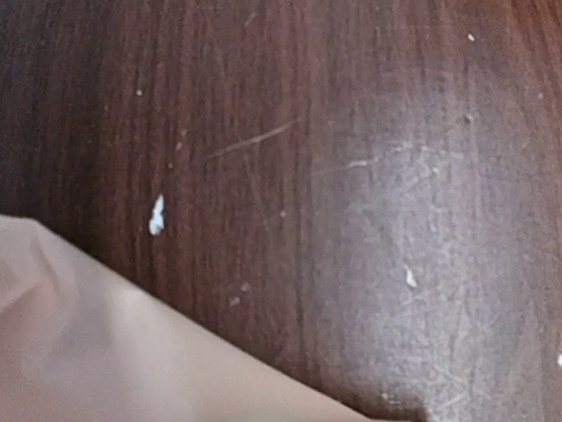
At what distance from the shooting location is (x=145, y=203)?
0.103 metres

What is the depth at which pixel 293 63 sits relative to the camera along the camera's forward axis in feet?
0.365

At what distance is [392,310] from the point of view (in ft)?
0.340

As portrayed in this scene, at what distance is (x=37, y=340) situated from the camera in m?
0.092

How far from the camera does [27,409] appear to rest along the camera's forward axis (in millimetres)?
87

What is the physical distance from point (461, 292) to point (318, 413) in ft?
0.158

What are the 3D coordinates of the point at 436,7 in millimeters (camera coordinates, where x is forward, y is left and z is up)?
(118, -46, 63)

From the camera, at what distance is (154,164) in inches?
4.13

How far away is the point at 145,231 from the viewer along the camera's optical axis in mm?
103

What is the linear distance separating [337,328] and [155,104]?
72mm

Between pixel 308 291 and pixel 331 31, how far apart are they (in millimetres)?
70

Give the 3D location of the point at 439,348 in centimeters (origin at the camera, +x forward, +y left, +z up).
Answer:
(10.3, -4.0, -3.5)

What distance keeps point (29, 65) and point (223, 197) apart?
6.9cm

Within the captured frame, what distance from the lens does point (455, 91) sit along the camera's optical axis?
0.114 metres

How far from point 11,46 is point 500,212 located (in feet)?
0.486

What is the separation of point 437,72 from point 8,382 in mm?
140

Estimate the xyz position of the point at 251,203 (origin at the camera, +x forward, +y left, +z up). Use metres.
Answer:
(0.105, 0.007, 0.002)

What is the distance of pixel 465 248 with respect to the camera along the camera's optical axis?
108 millimetres

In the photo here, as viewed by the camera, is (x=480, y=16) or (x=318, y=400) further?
(x=480, y=16)
